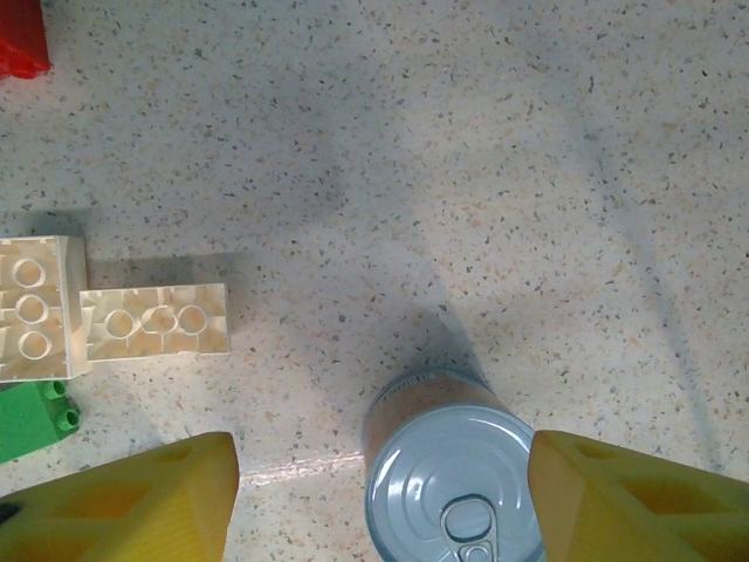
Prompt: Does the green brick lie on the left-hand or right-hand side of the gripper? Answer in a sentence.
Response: Pretty sure it's left.

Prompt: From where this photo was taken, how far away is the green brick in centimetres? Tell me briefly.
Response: Roughly 20.9 centimetres from the viewpoint.

